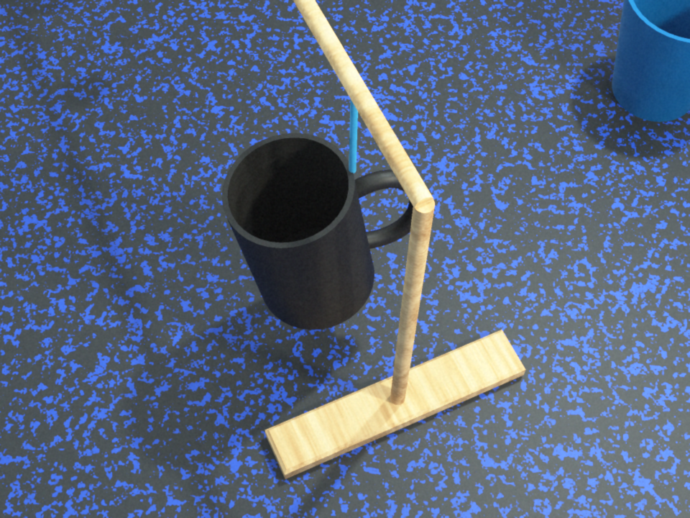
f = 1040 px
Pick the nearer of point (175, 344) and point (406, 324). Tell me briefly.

Depth-wise, of point (175, 344) and point (406, 324), the nearer is point (406, 324).

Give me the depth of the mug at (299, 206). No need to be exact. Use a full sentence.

In this image, the depth of the mug at (299, 206) is roughly 0.61 m.

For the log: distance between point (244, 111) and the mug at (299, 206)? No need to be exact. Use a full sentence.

The segment joining point (244, 111) and the mug at (299, 206) has a length of 0.17 m.

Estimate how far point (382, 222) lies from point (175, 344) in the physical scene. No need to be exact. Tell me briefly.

As the crow flies, point (175, 344) to point (382, 222) is 0.16 m.

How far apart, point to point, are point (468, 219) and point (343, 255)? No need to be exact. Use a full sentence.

In the real scene, point (468, 219) and point (343, 255) are separated by 0.18 m, point to point.

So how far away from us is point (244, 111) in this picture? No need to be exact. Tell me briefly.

The image puts point (244, 111) at a depth of 0.75 m.

